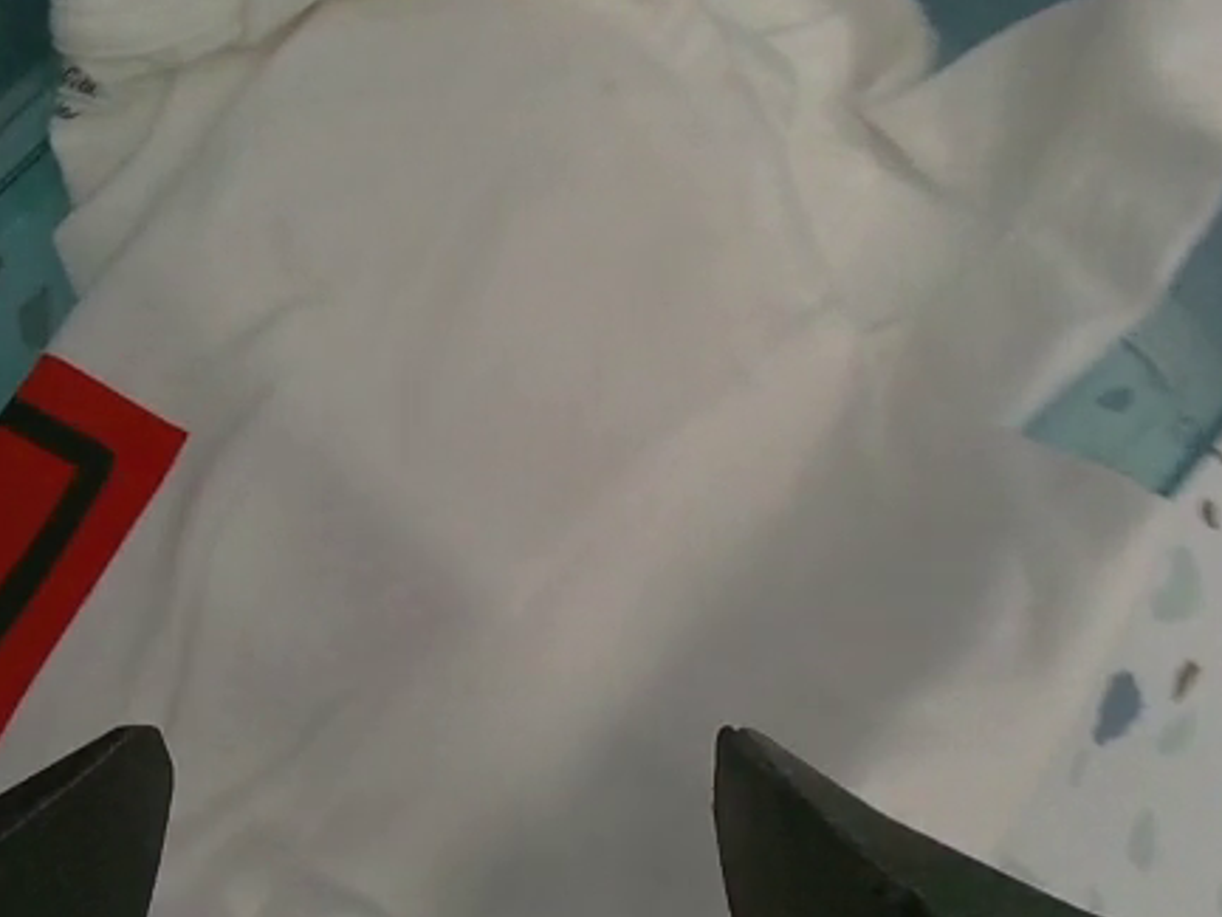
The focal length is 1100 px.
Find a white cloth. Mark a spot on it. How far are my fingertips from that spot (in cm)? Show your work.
Where the fingertips would meet: pixel (437, 752), depth ~ 14.8 cm
White cloth: pixel (582, 292), depth ~ 24.8 cm
Ahead = object depth - fingertip depth = 24.8 - 14.8 = 10.0 cm
Right of the fingertips ~ 2.7 cm
Down from the fingertips ~ -8.7 cm
Straight-line distance = sqrt(ahead**2 + right**2 + down**2) = sqrt(10.0**2 + 2.7**2 + (-8.7)**2) = 13.5 cm
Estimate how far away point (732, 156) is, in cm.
26.0
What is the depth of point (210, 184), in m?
0.240
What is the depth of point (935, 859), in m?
0.097
